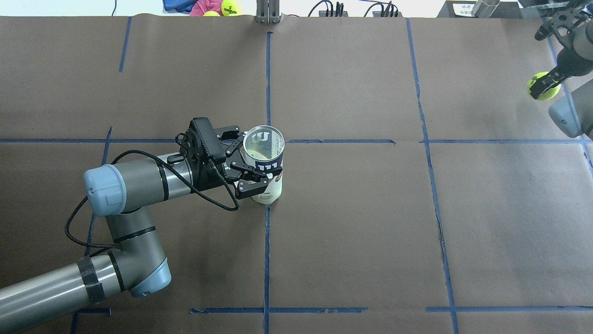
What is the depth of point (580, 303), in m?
0.77
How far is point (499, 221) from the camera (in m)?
0.82
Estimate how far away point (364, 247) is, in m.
0.81
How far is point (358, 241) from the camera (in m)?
0.81
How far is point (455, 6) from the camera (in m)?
1.11
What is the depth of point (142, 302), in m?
0.76
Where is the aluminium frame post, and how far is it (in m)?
(267, 11), 0.990 m
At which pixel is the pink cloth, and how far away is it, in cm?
(200, 7), 116.0 cm
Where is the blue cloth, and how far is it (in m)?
(184, 5), 1.175 m
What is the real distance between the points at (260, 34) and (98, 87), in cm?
46.6
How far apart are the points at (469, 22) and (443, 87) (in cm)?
25.1
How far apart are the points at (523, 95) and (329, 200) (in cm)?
60.2
